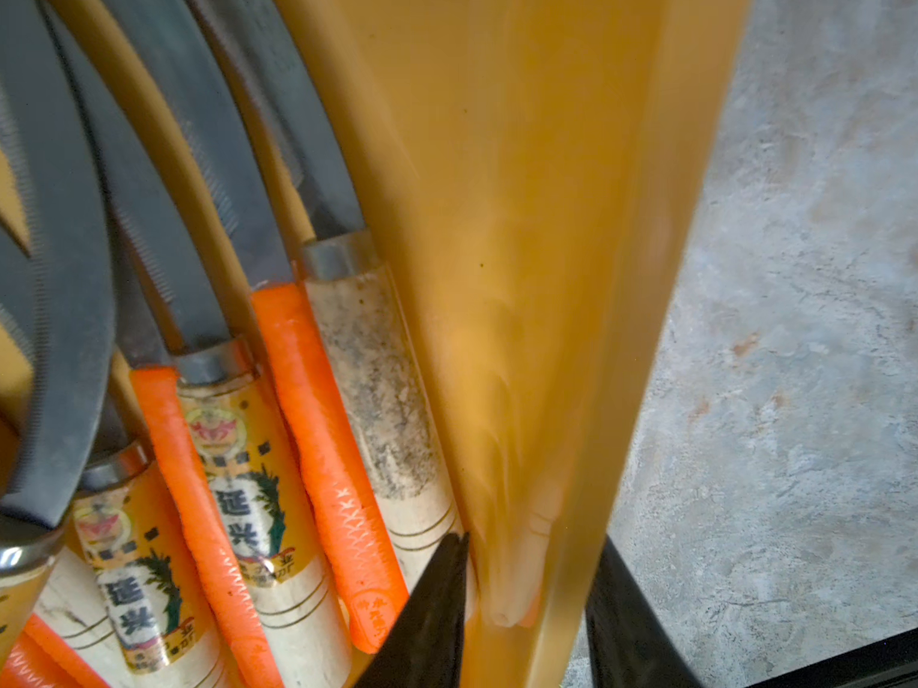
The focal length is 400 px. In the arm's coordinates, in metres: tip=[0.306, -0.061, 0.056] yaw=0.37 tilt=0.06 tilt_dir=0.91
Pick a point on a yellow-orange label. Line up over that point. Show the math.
Yellow-orange label: at (128, 526)
Where the gripper would land: (512, 414)
Offset right in the image ≈ -0.111 m
Offset up in the image ≈ -0.013 m
Image right, in the arm's axes = (cos(yaw), sin(yaw)) = (cos(0.37), sin(0.37)) = (0.932, 0.362)
Image up, in the arm's axes = (-sin(yaw), cos(yaw)) = (-0.362, 0.932)
Move = offset right × image right + offset up × image up = -0.111 × (0.932, 0.362) + (-0.013) × (-0.362, 0.932) = (-0.099, -0.052) m
Target = tip + move = (0.306, -0.061) + (-0.099, -0.052) = (0.207, -0.113) m
Distance to move = √((-0.099)² + (-0.052)²) = 0.112 m
Lined up before the move (within 0.02 m)? 0.112 ≥ 0.02, so no
